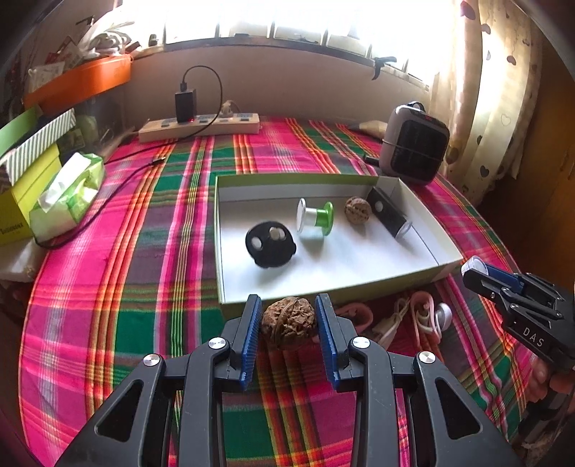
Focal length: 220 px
How far away does pixel x=454, y=369 sit from the point where this was shot (mm)?

134 millimetres.

How far is pixel x=262, y=137 from me, looking through this camera (mm)?

386 millimetres.

Give the depth of pixel x=238, y=372 relative to the camera. (Unit: mm)

66 millimetres.

